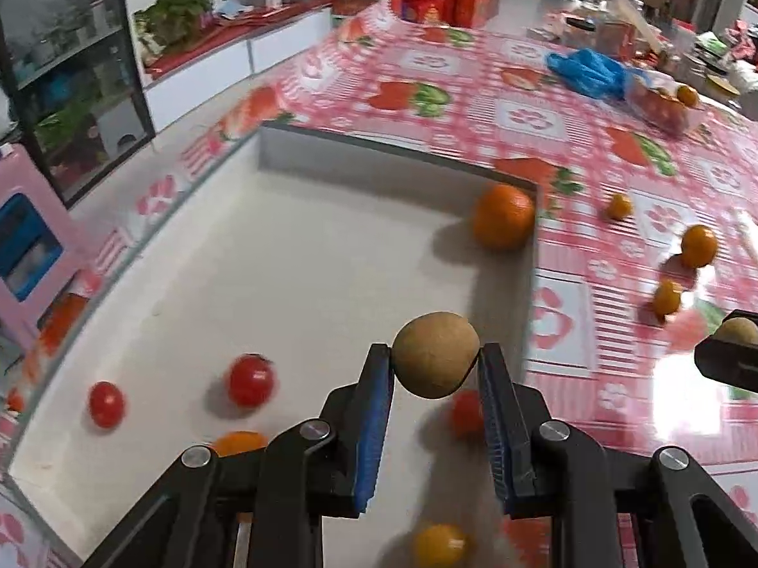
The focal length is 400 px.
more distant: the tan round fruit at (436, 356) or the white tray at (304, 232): The white tray.
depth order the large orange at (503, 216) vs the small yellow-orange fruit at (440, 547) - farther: The large orange.
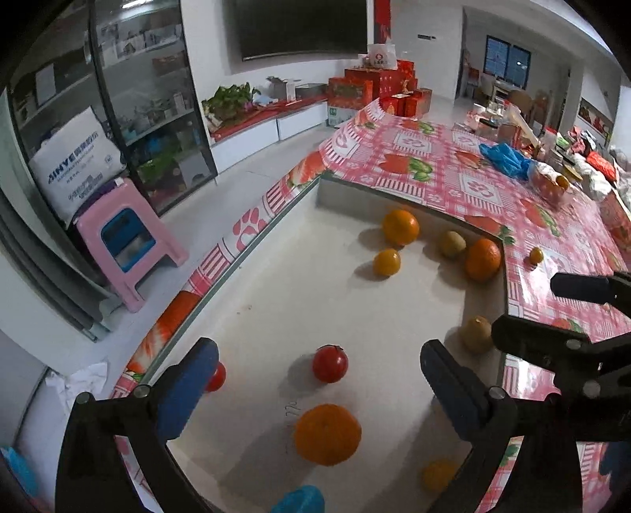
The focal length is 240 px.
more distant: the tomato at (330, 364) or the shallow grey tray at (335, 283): The shallow grey tray.
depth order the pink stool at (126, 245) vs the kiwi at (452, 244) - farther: The pink stool.
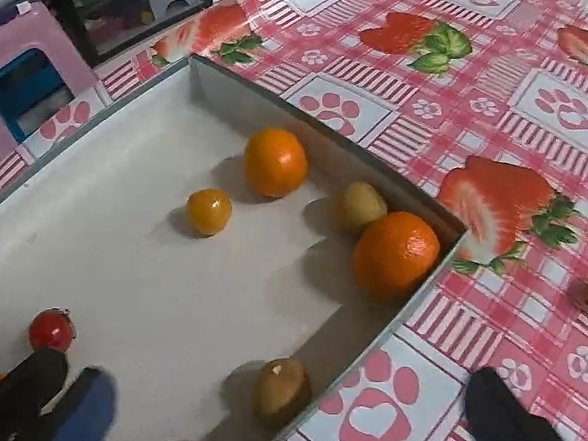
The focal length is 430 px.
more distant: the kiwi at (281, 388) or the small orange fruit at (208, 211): The small orange fruit.
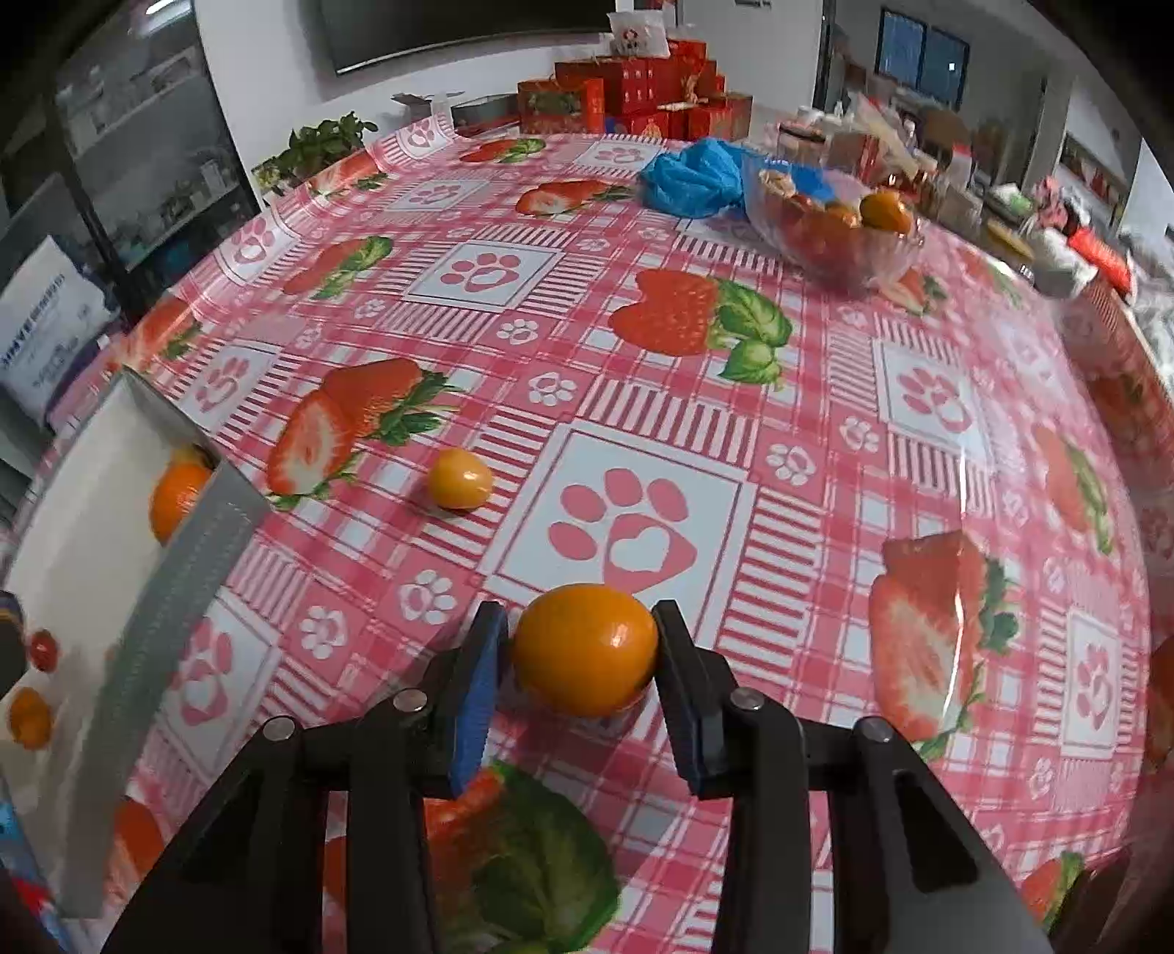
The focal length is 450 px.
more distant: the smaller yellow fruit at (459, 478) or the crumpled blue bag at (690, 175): The crumpled blue bag.
